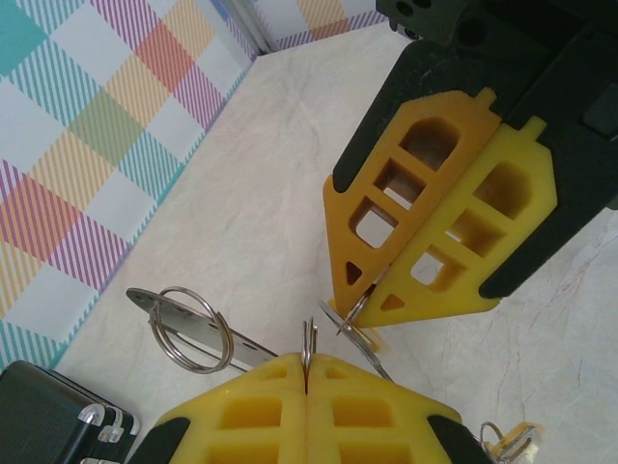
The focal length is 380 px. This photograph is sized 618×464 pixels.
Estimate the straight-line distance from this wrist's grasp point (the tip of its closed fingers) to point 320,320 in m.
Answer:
0.268

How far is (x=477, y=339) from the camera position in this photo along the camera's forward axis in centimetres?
28.1

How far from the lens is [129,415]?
0.376 m

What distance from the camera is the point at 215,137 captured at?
673 millimetres

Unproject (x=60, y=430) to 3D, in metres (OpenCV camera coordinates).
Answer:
(-0.222, 0.180, 0.342)

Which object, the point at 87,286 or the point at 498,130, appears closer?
the point at 498,130

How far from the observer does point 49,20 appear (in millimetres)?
526

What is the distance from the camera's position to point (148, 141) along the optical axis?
2.131 ft

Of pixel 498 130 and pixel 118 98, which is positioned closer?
pixel 498 130

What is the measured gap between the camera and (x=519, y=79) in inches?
2.97

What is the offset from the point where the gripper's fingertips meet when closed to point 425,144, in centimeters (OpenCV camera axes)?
(3.0, -5.7, 0.2)

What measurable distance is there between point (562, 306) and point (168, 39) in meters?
0.709

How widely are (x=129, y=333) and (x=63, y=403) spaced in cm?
12.3

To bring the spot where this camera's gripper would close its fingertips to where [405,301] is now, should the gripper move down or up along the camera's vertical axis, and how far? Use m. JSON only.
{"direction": "up", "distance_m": 0.018}

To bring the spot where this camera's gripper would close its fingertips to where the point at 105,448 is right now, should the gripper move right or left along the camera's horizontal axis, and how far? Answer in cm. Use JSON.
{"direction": "left", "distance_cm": 18.3}

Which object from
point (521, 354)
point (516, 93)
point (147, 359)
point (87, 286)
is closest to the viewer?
point (516, 93)

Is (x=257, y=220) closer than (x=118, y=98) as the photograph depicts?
Yes

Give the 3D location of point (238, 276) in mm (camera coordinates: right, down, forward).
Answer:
(-76, 51, 443)

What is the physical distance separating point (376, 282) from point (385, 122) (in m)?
0.040

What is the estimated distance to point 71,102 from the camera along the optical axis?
552mm

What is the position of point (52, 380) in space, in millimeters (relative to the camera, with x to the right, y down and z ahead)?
(-272, 159, 406)

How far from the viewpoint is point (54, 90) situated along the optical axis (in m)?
0.534

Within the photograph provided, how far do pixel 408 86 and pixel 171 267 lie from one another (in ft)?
1.590

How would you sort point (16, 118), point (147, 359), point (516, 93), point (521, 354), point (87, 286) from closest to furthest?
1. point (516, 93)
2. point (521, 354)
3. point (147, 359)
4. point (16, 118)
5. point (87, 286)

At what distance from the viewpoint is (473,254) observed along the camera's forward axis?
8.6 centimetres

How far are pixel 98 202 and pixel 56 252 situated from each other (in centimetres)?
9.5

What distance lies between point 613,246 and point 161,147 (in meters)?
0.641
